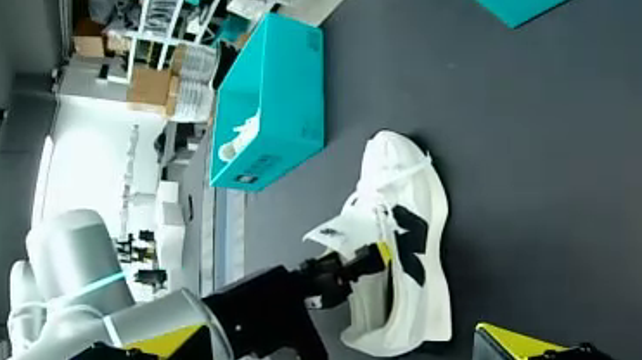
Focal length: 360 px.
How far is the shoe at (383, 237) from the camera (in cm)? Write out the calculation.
True size ≈ 22.3 cm
Edge pixels: (360, 172), (421, 343)
Size in pixels = √((421 - 360)² + (343 - 172)²) = 182 px
Distance = focal length × true size / size in pixels = 360 × 22.3 / 182 = 44.1 cm
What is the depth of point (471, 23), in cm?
41.9
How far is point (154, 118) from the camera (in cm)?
447.7
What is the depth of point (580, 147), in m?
0.293
